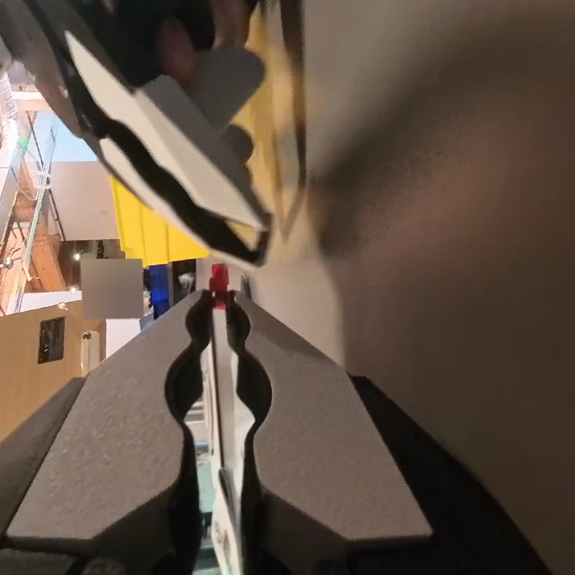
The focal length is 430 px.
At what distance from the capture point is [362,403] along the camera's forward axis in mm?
90

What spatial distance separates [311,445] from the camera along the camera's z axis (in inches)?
3.07

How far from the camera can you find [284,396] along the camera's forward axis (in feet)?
0.294

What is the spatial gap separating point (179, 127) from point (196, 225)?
4.8cm

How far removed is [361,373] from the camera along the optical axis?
0.397 ft

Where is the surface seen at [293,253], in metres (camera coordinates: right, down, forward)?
(0.000, -0.012, 0.183)

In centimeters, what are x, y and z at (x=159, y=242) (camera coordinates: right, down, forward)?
(-15.1, -4.9, 48.8)

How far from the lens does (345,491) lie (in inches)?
2.75

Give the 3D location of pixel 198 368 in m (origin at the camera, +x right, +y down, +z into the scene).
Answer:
(-0.023, 0.021, 0.106)

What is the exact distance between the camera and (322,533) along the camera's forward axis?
63 mm

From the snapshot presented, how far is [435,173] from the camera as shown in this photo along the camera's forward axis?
0.091 meters

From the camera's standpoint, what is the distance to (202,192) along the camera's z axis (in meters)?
0.163

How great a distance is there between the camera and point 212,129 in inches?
6.31

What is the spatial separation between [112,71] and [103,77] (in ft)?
0.036
